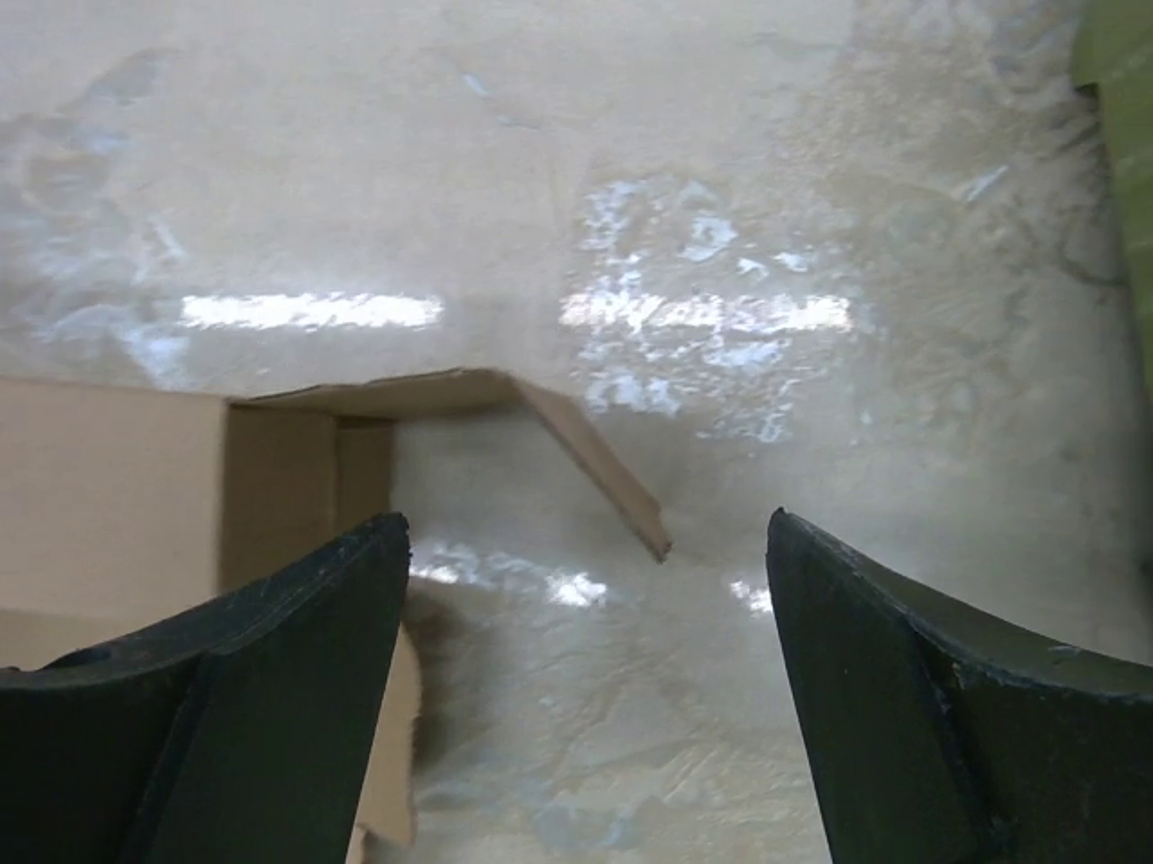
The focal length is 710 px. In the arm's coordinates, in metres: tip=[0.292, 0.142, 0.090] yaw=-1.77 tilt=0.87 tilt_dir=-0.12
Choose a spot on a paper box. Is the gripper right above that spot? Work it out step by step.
Paper box: at (146, 503)
Spot straight below the gripper: (609, 498)
Offset right in the picture ≈ -0.088 m
Offset up in the picture ≈ 0.006 m
Picture right, in the arm's axes = (cos(yaw), sin(yaw)) = (cos(-1.77), sin(-1.77)) = (-0.198, -0.980)
Picture up, in the arm's axes = (-sin(yaw), cos(yaw)) = (0.980, -0.198)
Move = offset right × picture right + offset up × picture up = -0.088 × (-0.198, -0.980) + 0.006 × (0.980, -0.198) = (0.023, 0.085) m
New position = tip + move = (0.292, 0.142) + (0.023, 0.085) = (0.315, 0.227) m
Length of the move = √(0.023² + 0.085²) = 0.088 m
Lined up (within 0.02 m)? 0.088 ≥ 0.02, so no
